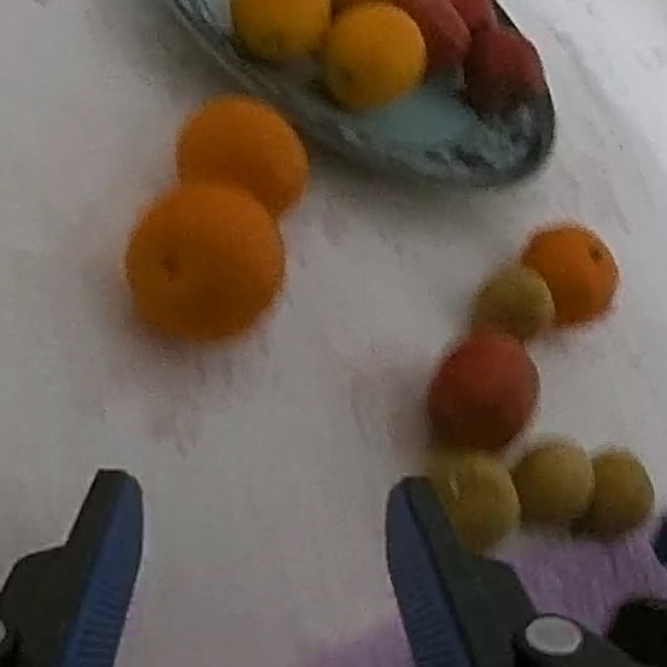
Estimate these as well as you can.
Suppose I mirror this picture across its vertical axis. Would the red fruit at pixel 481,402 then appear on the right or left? left
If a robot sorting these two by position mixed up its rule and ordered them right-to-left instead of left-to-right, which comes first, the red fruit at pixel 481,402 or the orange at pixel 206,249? the red fruit
